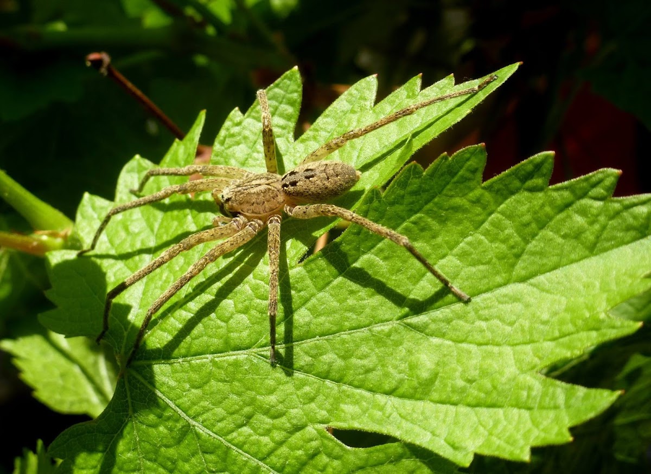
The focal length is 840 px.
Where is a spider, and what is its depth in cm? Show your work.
Location: (263, 208)
Endpoints: (77, 254), (494, 78)
Size in pixels = sqrt((494 - 77)^2 + (254 - 78)^2) = 453 px
Real size ≈ 4.9 cm
Depth = focal length * real size / size in pixels = 840 * 4.9 / 453 = 9.1 cm
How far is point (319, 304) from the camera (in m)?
0.08
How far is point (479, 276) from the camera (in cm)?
7.5
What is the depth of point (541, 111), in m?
0.12
